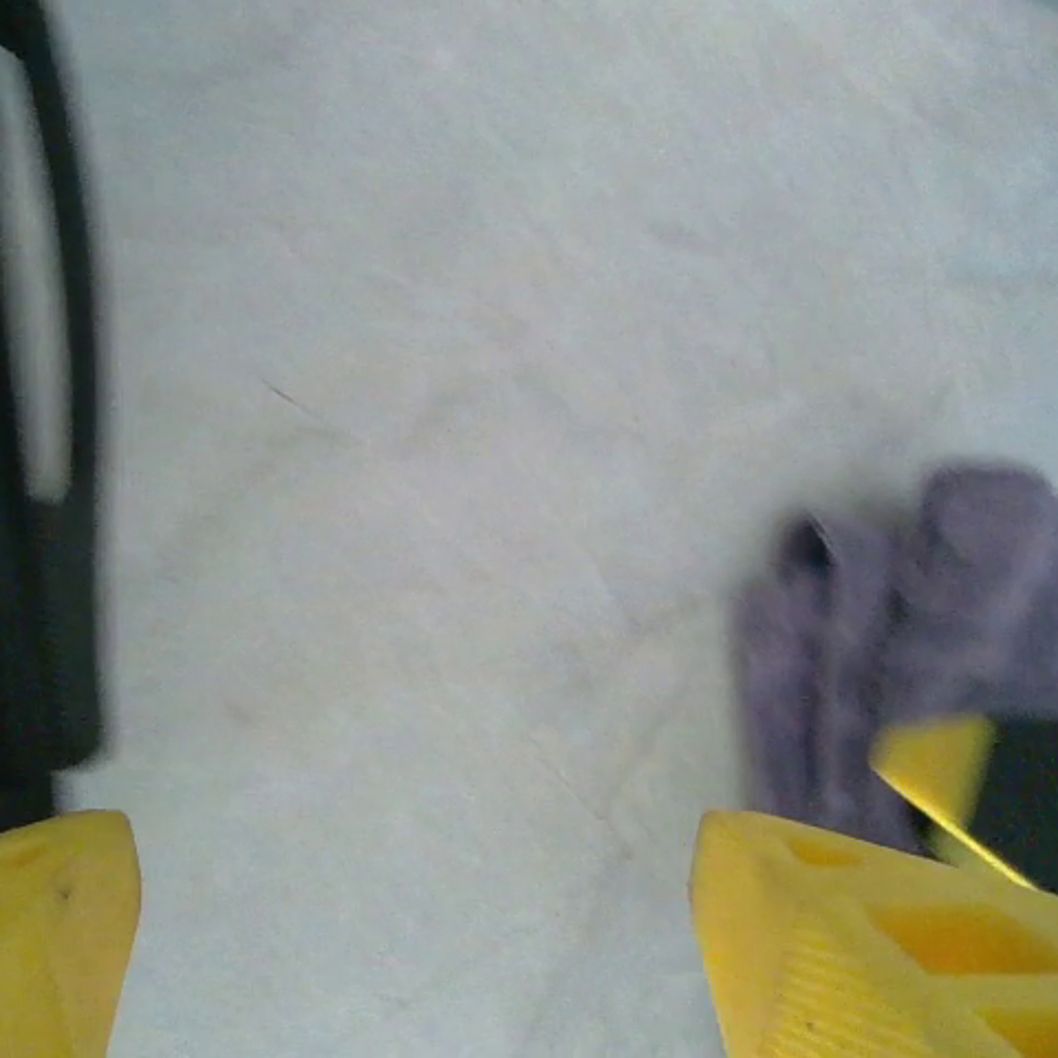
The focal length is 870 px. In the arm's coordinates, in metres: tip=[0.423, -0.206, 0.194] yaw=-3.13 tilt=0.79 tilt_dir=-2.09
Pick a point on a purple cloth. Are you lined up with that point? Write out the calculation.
Purple cloth: pixel (951, 596)
Going straight down, the gripper lands at: (134, 772)
Error right in the image ≈ 0.306 m
Error up in the image ≈ 0.058 m
Image right, in the arm's axes = (cos(yaw), sin(yaw)) = (cos(-3.13), sin(-3.13)) = (-1.000, -0.012)
Image up, in the arm's axes = (-sin(yaw), cos(yaw)) = (0.012, -1.000)
Move = error right * image right + error up * image up = 0.306 * (-1.000, -0.012) + 0.058 * (0.012, -1.000) = (-0.305, -0.062) m
Target = tip + move = (0.423, -0.206) + (-0.305, -0.062) = (0.118, -0.268) m
Length of the move = sqrt((-0.305)^2 + (-0.062)^2) = 0.311 m
Lined up (within 0.02 m)? 0.311 >= 0.02, so no
